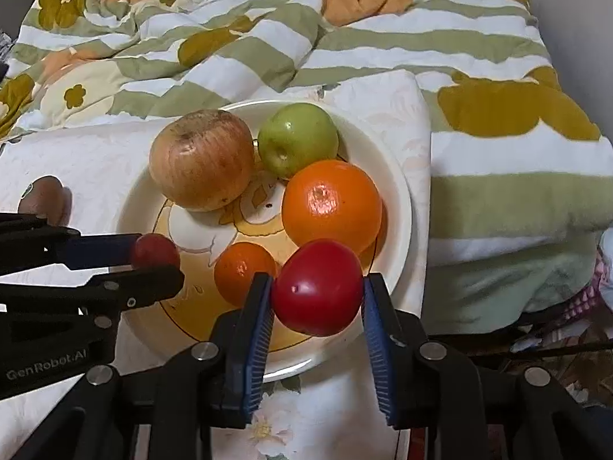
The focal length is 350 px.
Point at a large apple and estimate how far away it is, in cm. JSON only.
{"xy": [300, 134], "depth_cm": 21.7}
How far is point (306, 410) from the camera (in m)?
0.17
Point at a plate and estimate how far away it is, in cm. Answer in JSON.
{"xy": [169, 326], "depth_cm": 19.9}
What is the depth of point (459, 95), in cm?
43.1
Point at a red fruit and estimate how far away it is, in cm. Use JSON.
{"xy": [315, 295], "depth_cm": 10.5}
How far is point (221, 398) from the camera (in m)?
0.07
